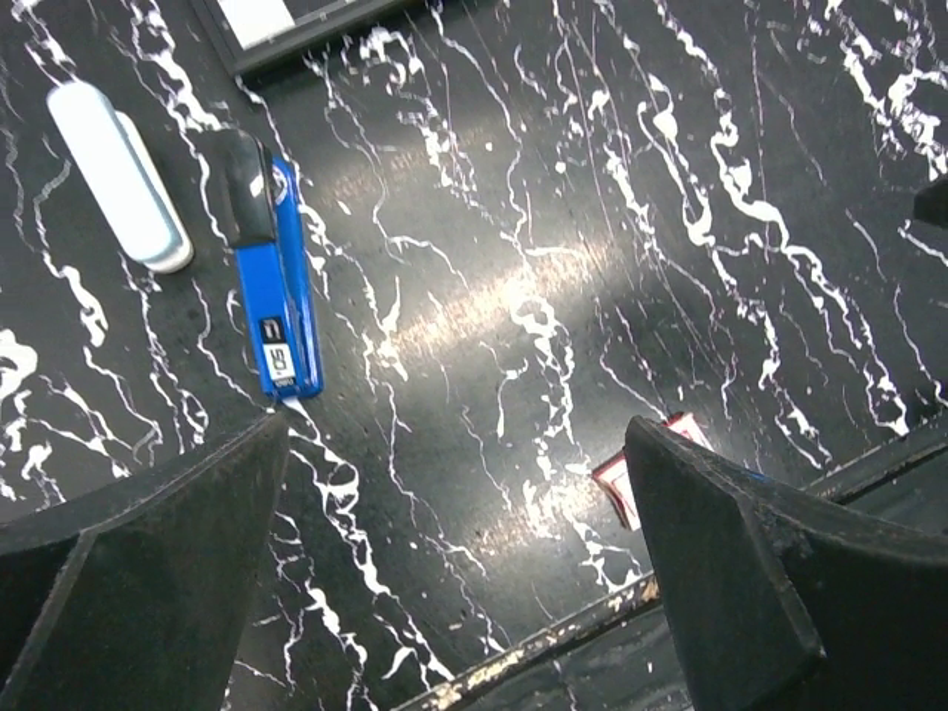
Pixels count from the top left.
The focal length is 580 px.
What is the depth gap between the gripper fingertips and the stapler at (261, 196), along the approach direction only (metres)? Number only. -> 0.185
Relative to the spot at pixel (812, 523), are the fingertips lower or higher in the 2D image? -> higher
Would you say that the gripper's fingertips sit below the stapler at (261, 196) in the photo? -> yes
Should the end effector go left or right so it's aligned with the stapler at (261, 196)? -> left
